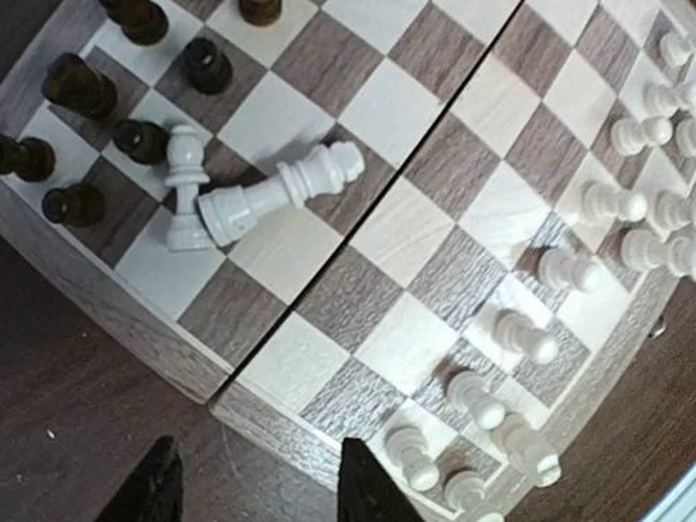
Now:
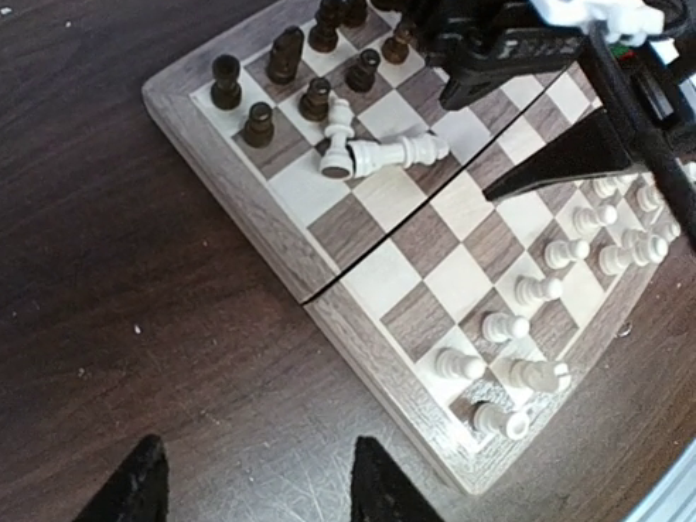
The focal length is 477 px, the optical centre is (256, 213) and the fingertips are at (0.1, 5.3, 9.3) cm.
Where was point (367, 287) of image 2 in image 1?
[274, 381]
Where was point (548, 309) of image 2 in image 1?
[545, 342]
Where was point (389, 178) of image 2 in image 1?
[279, 227]
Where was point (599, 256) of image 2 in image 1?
[621, 247]
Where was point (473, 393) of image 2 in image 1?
[441, 466]
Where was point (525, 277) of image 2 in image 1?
[510, 311]
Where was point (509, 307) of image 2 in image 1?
[488, 356]
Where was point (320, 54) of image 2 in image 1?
[146, 48]
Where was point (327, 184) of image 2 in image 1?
[190, 256]
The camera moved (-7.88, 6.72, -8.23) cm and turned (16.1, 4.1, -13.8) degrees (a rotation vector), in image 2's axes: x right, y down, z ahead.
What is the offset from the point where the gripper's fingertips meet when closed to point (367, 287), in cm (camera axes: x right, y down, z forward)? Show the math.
Match in image 1: (274, 381)
Lens distortion: small
With the camera's turn undone = (274, 381) rotated by (-16.1, -4.1, 13.8) degrees = (175, 548)
Shift in y = 548 - 287 = 261 px
Pixels from centre = 548 - 213 = 335 px
Depth = (focal length · move down - pixels from centre · move ahead) / shift = (477 · 6.72 - 335 · (-8.23)) / 261 = (3205.44 - (-2757.05)) / 261 = 5962.49 / 261 = 22.8 cm
Right of the camera ≈ 5.5 cm
Down from the camera ≈ 3.7 cm
Offset = (right, down, depth) - fingertips = (5.5, 3.7, 22.8) - (0.1, 5.3, 9.3) = (5.4, -1.6, 13.5) cm
Between the fingers? no
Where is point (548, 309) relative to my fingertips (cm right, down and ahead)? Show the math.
Match in image 1: (545, 342)
Lens distortion: noticeable, but triangulation still works here
With the camera's turn undone = (545, 342) rotated by (-16.1, -4.1, 13.8) degrees = (479, 565)
Shift in y = 565 - 309 = 256 px
Pixels from centre = 565 - 213 = 352 px
Depth = (focal length · move down - pixels from centre · move ahead) / shift = (477 · 6.72 - 352 · (-8.23)) / 256 = (3205.44 - (-2896.96)) / 256 = 6102.4 / 256 = 23.8 cm
Right of the camera ≈ 16.9 cm
Down from the camera ≈ 5.6 cm
Offset = (right, down, depth) - fingertips = (16.9, 5.6, 23.8) - (0.1, 5.3, 9.3) = (16.8, 0.3, 14.5) cm
Between the fingers? no
